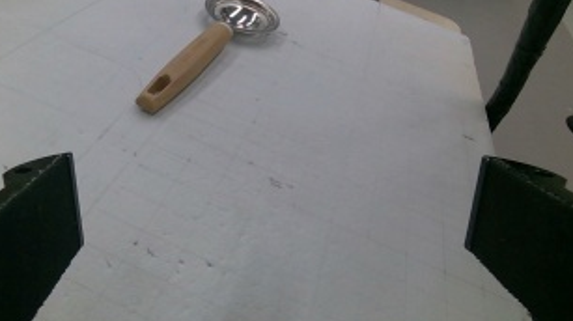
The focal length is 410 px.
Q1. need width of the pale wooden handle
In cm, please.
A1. Probably around 2.2 cm.

